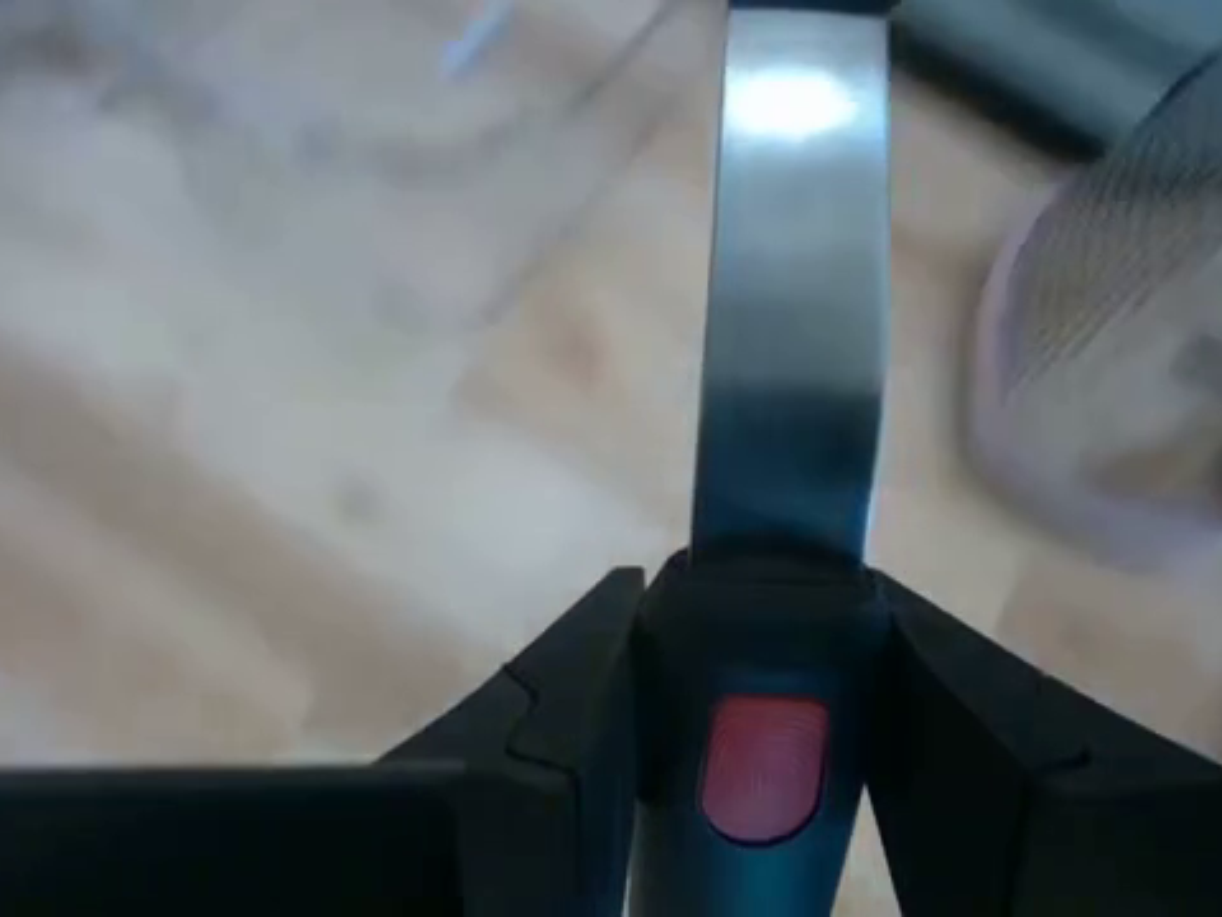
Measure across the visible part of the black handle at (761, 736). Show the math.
Actual span ≈ 2.3 cm
Edge pixels: (639, 735), (863, 738)
Apparent span = √((863 − 639)² + (738 − 735)²) = 224 px
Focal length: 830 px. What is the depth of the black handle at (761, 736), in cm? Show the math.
Distance from the camera = focal length × actual span / apparent span = 830 × 2.3 / 224 = 8.5 cm
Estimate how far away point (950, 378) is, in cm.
34.2
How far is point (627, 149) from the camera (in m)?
0.36
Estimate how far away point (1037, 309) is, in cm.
32.2
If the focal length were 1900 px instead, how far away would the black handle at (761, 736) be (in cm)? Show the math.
Distance from the camera = focal length × actual span / apparent span = 1900 × 2.3 / 224 = 19.5 cm
